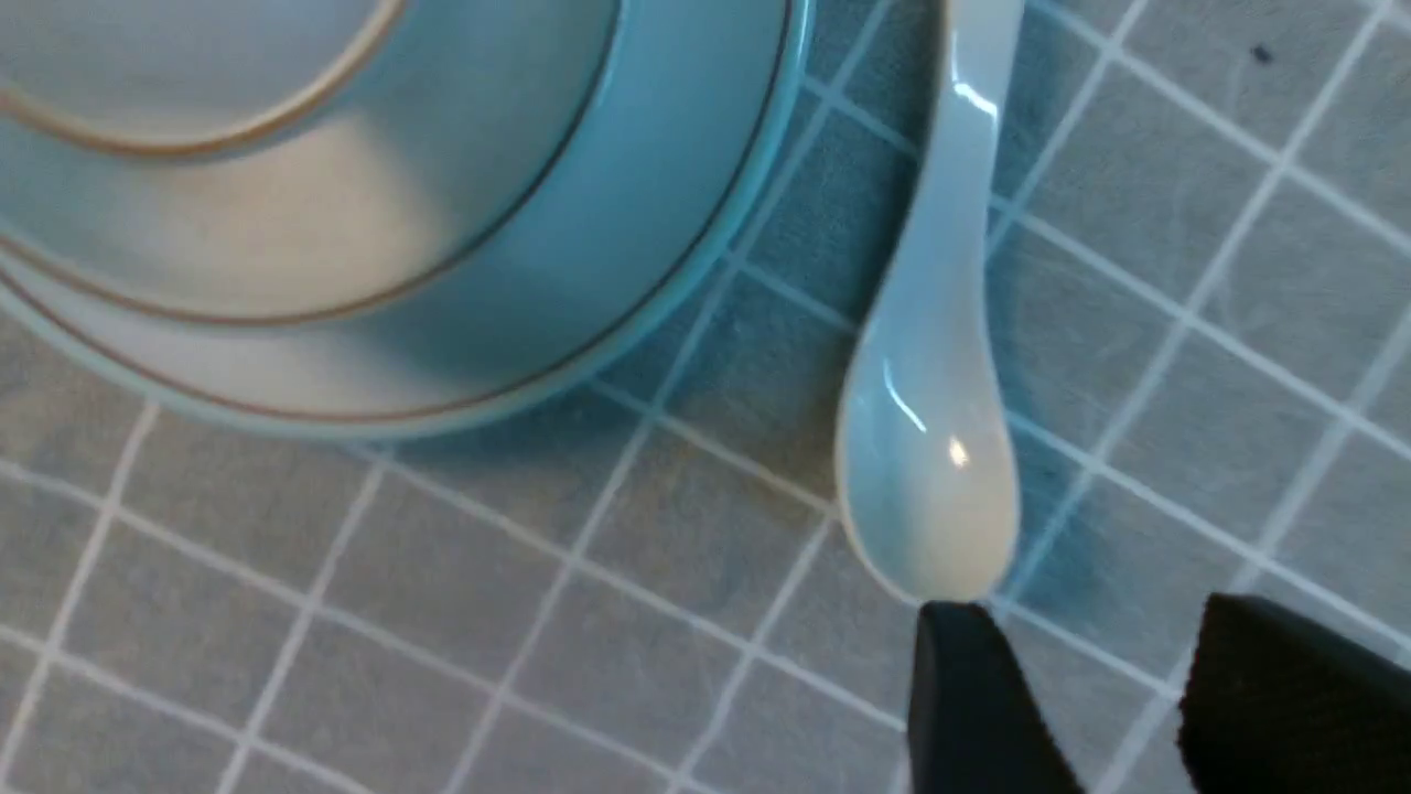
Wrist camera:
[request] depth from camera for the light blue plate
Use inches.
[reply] 8.0 inches
